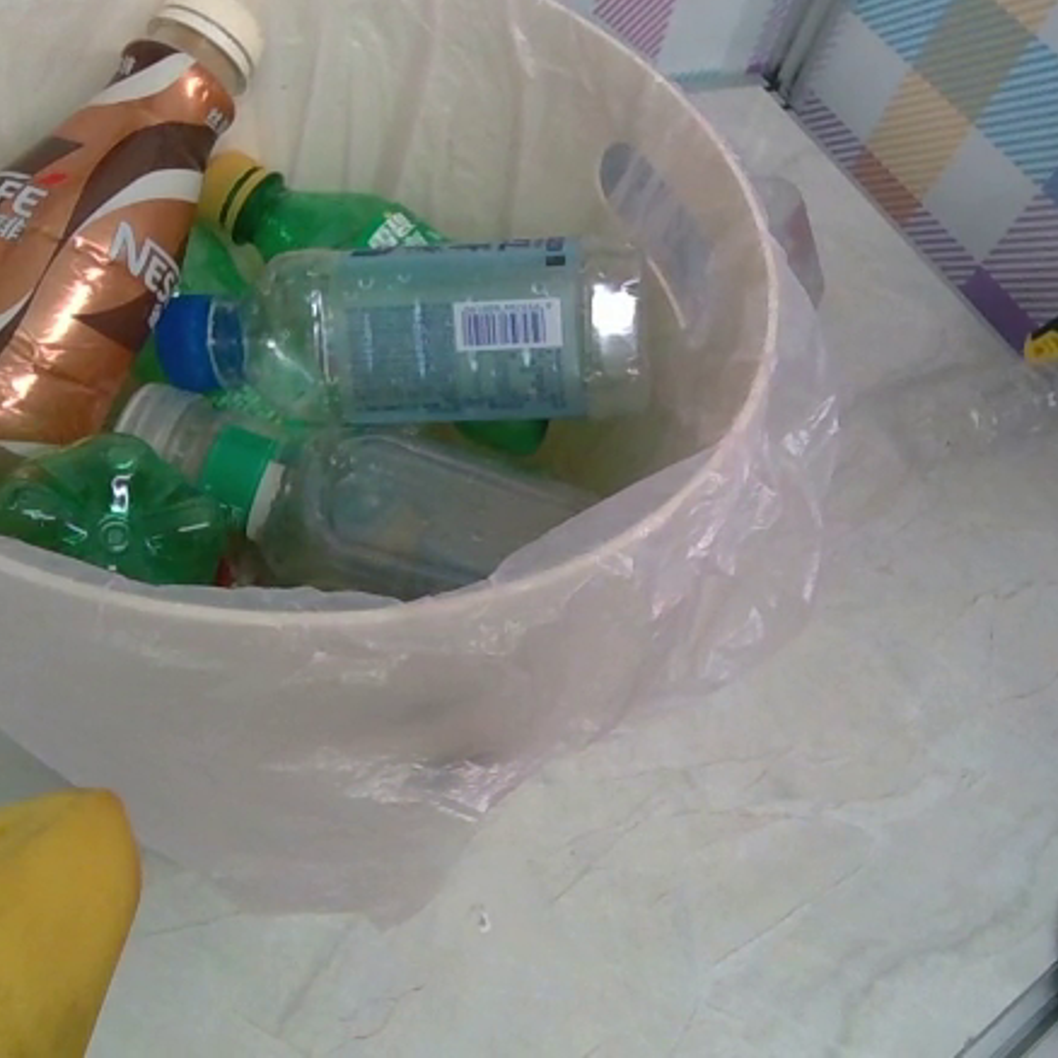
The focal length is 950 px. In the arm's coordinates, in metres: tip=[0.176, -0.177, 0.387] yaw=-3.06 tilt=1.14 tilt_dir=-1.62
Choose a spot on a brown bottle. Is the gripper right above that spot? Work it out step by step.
Brown bottle: at (71, 237)
Spot straight below the gripper: below the picture
Error right in the picture ≈ -0.125 m
Error up in the picture ≈ 0.192 m
Picture right, in the arm's axes = (cos(yaw), sin(yaw)) = (cos(-3.06), sin(-3.06)) = (-0.997, -0.082)
Picture up, in the arm's axes = (-sin(yaw), cos(yaw)) = (0.082, -0.997)
Move = error right × picture right + error up × picture up = -0.125 × (-0.997, -0.082) + 0.192 × (0.082, -0.997) = (0.140, -0.181) m
Target = tip + move = (0.176, -0.177) + (0.140, -0.181) = (0.316, -0.358) m
Distance to move = √(0.140² + (-0.181)²) = 0.229 m
Lined up (within 0.02 m)? 0.229 ≥ 0.02, so no
